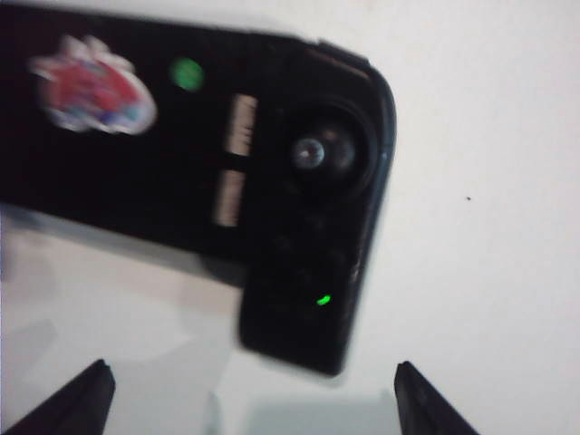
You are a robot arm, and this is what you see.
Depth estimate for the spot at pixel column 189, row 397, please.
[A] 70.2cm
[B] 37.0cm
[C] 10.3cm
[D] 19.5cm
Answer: [D] 19.5cm
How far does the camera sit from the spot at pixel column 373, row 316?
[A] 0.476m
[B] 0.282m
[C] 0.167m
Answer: [C] 0.167m
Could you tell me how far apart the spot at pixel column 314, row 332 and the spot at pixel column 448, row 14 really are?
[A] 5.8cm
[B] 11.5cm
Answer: [B] 11.5cm
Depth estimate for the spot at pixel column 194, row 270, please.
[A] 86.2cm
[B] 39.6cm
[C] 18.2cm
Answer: [C] 18.2cm
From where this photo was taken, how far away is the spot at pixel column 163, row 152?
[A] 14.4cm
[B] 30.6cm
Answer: [A] 14.4cm
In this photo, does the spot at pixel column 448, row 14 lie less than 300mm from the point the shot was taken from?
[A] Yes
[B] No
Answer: [A] Yes
